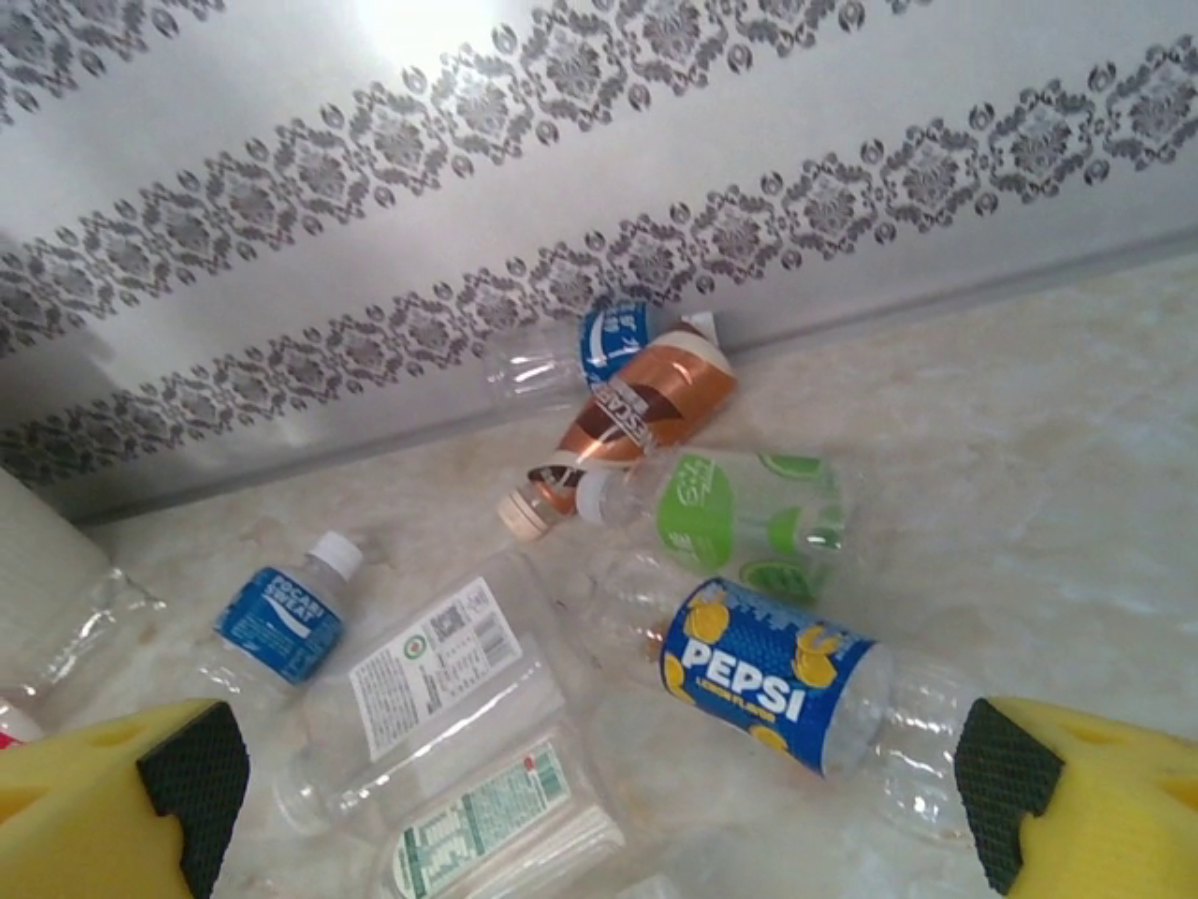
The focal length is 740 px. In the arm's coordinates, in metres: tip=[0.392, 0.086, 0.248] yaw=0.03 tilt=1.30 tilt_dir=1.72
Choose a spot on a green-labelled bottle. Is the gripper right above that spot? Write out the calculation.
Green-labelled bottle: at (740, 515)
Going straight down, the gripper lands: below the image
Offset right in the image ≈ -0.003 m
Offset up in the image ≈ 0.188 m
Image right, in the arm's axes = (cos(yaw), sin(yaw)) = (cos(0.03), sin(0.03)) = (1.000, 0.030)
Image up, in the arm's axes = (-sin(yaw), cos(yaw)) = (-0.030, 1.000)
Move = offset right × image right + offset up × image up = -0.003 × (1.000, 0.030) + 0.188 × (-0.030, 1.000) = (-0.009, 0.188) m
Target = tip + move = (0.392, 0.086) + (-0.009, 0.188) = (0.383, 0.274) m
Length of the move = √((-0.009)² + 0.188²) = 0.188 m
Lined up (within 0.02 m)? 0.188 ≥ 0.02, so no
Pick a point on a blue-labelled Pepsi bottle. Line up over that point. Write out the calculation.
Blue-labelled Pepsi bottle: at (775, 705)
Going straight down, the gripper lands: below the image
Offset right in the image ≈ -0.004 m
Offset up in the image ≈ 0.096 m
Image right, in the arm's axes = (cos(yaw), sin(yaw)) = (cos(0.03), sin(0.03)) = (1.000, 0.030)
Image up, in the arm's axes = (-sin(yaw), cos(yaw)) = (-0.030, 1.000)
Move = offset right × image right + offset up × image up = -0.004 × (1.000, 0.030) + 0.096 × (-0.030, 1.000) = (-0.007, 0.096) m
Target = tip + move = (0.392, 0.086) + (-0.007, 0.096) = (0.385, 0.182) m
Length of the move = √((-0.007)² + 0.096²) = 0.096 m
Lined up already (within 0.02 m)? 0.096 ≥ 0.02, so no
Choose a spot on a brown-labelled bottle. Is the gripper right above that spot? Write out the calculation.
Brown-labelled bottle: at (637, 422)
Going straight down, the gripper lands: below the image
Offset right in the image ≈ -0.052 m
Offset up in the image ≈ 0.286 m
Image right, in the arm's axes = (cos(yaw), sin(yaw)) = (cos(0.03), sin(0.03)) = (1.000, 0.030)
Image up, in the arm's axes = (-sin(yaw), cos(yaw)) = (-0.030, 1.000)
Move = offset right × image right + offset up × image up = -0.052 × (1.000, 0.030) + 0.286 × (-0.030, 1.000) = (-0.061, 0.284) m
Target = tip + move = (0.392, 0.086) + (-0.061, 0.284) = (0.331, 0.370) m
Length of the move = √((-0.061)² + 0.284²) = 0.290 m
Lined up (within 0.02 m)? 0.290 ≥ 0.02, so no
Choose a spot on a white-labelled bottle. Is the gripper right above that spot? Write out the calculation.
White-labelled bottle: at (440, 677)
Going straight down, the gripper lands: below the image
Offset right in the image ≈ -0.160 m
Offset up in the image ≈ 0.145 m
Image right, in the arm's axes = (cos(yaw), sin(yaw)) = (cos(0.03), sin(0.03)) = (1.000, 0.030)
Image up, in the arm's axes = (-sin(yaw), cos(yaw)) = (-0.030, 1.000)
Move = offset right × image right + offset up × image up = -0.160 × (1.000, 0.030) + 0.145 × (-0.030, 1.000) = (-0.164, 0.140) m
Target = tip + move = (0.392, 0.086) + (-0.164, 0.140) = (0.228, 0.226) m
Length of the move = √((-0.164)² + 0.140²) = 0.216 m
Lined up (within 0.02 m)? 0.216 ≥ 0.02, so no
